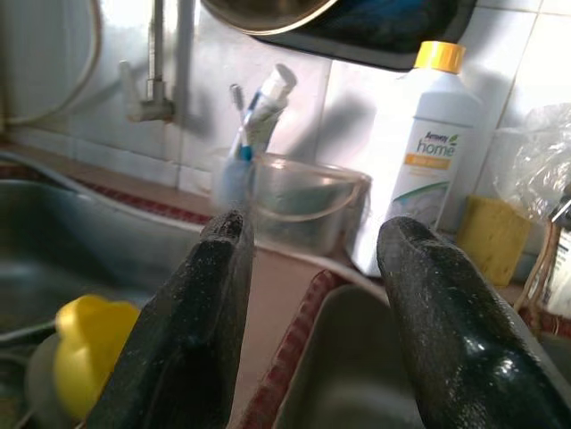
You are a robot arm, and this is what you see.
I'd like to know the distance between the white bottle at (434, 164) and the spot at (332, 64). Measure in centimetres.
Approximately 17.8 cm

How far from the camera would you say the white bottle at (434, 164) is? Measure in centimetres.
Approximately 32.9 cm

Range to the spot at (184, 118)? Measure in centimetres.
Approximately 49.5 cm

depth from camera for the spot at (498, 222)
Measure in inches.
Approximately 14.7 in

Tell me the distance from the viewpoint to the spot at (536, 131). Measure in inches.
Approximately 12.8 in

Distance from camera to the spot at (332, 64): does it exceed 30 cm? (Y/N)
Y

